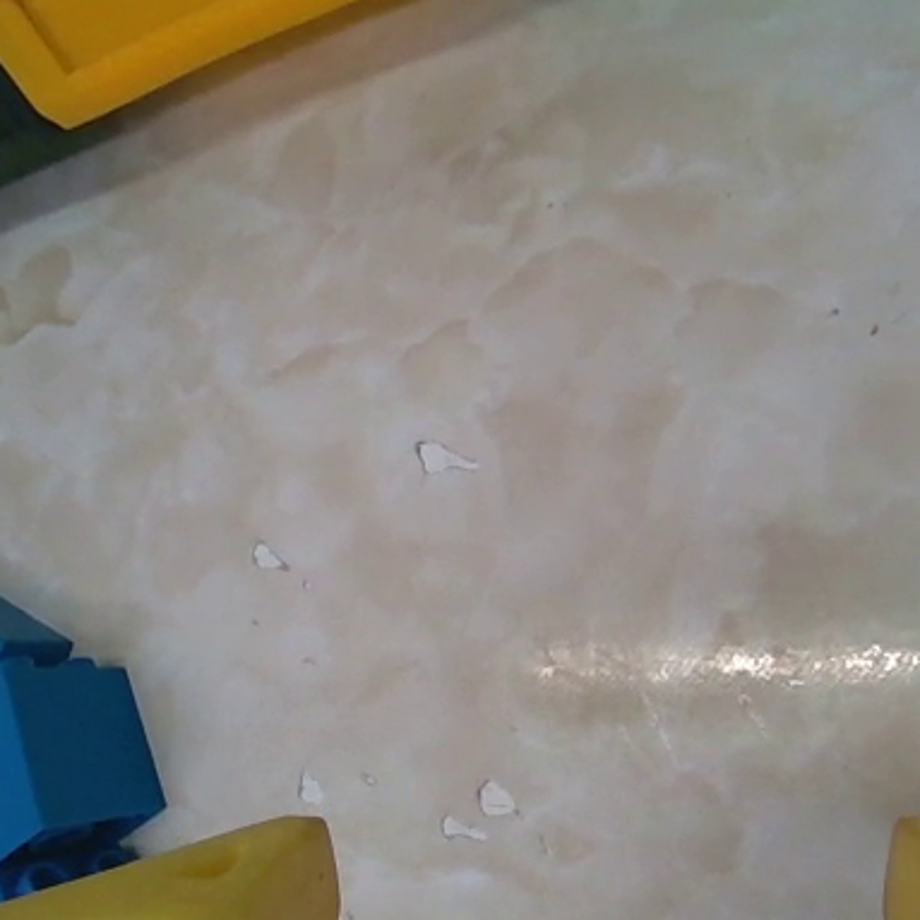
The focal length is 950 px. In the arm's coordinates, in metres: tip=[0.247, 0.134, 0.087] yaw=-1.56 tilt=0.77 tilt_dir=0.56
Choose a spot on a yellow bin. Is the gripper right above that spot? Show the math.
Yellow bin: at (94, 10)
Going straight down, the gripper lands at: (813, 787)
Offset right in the picture: about -0.144 m
Offset up in the picture: about 0.169 m
Picture right, in the arm's axes = (cos(yaw), sin(yaw)) = (cos(-1.56), sin(-1.56)) = (0.011, -1.000)
Picture up, in the arm's axes = (-sin(yaw), cos(yaw)) = (1.000, 0.011)
Move = offset right * picture right + offset up * picture up = -0.144 * (0.011, -1.000) + 0.169 * (1.000, 0.011) = (0.167, 0.146) m
Goal = tip + move = (0.247, 0.134) + (0.167, 0.146) = (0.414, 0.280) m
Length of the move = sqrt(0.167^2 + 0.146^2) = 0.222 m
Lined up (within 0.02 m)? 0.222 >= 0.02, so no
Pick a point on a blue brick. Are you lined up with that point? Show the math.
Blue brick: at (42, 755)
Going straight down, the gripper lands at: (813, 787)
Offset right in the picture: about -0.162 m
Offset up in the picture: about 0.003 m
Picture right, in the arm's axes = (cos(yaw), sin(yaw)) = (cos(-1.56), sin(-1.56)) = (0.011, -1.000)
Picture up, in the arm's axes = (-sin(yaw), cos(yaw)) = (1.000, 0.011)
Move = offset right * picture right + offset up * picture up = -0.162 * (0.011, -1.000) + 0.003 * (1.000, 0.011) = (0.001, 0.162) m
Goal = tip + move = (0.247, 0.134) + (0.001, 0.162) = (0.248, 0.296) m
Length of the move = sqrt(0.001^2 + 0.162^2) = 0.162 m
Lined up (within 0.02 m)? 0.162 >= 0.02, so no
